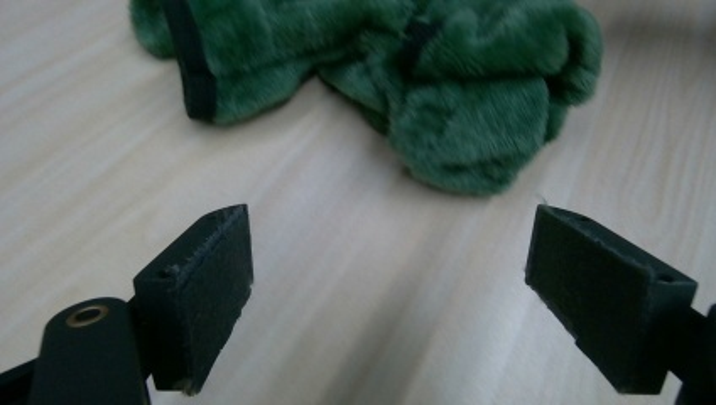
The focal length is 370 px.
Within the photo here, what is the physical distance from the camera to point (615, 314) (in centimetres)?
6.4

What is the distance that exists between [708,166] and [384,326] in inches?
7.38

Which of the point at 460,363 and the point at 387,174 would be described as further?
the point at 387,174

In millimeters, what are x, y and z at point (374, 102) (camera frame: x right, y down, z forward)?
(7, -47, 172)

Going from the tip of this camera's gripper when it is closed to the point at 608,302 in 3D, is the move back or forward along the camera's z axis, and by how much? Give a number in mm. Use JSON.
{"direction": "back", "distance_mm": 48}

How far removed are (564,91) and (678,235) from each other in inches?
3.48

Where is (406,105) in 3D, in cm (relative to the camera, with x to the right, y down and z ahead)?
(2.0, -4.0, 15.0)

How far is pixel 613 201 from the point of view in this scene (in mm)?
173

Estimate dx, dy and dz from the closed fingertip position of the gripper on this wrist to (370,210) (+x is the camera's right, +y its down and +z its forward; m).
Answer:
(-0.004, -0.004, 0.049)

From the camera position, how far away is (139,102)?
0.186 meters

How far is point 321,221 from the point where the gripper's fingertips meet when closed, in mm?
52

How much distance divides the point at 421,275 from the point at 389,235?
0.022m

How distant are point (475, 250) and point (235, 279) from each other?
108mm

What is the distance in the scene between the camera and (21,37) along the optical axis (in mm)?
204

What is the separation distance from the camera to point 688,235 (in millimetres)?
166

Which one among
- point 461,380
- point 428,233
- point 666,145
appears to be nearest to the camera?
point 461,380

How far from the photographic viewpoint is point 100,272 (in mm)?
143

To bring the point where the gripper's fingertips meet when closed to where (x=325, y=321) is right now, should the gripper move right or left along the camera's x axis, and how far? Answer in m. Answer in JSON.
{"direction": "left", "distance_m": 0.022}

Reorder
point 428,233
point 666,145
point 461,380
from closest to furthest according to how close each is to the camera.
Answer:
1. point 461,380
2. point 428,233
3. point 666,145

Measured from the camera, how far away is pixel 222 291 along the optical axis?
0.073 m

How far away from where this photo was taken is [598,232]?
72 millimetres

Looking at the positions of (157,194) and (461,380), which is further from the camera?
(157,194)

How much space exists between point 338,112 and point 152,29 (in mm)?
108

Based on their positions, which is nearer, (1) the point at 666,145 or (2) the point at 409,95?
(2) the point at 409,95

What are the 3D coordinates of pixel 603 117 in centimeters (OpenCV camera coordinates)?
(13.4, -4.7, 19.9)

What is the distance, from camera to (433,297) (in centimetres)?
14.6

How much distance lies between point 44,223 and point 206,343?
0.136 meters
